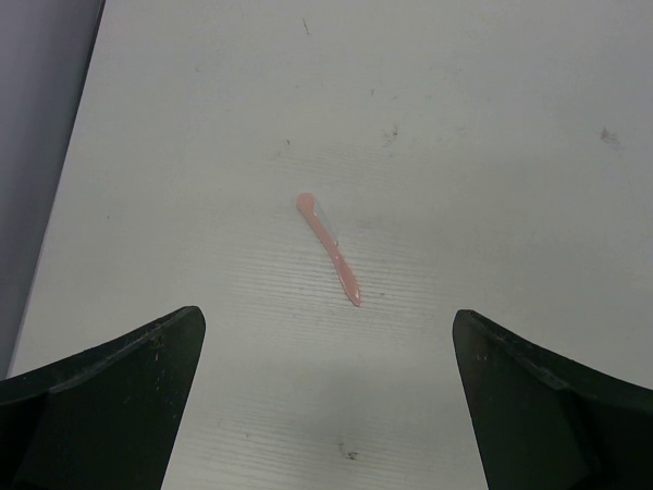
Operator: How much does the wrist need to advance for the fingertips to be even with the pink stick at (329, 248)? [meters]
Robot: 0.159 m.
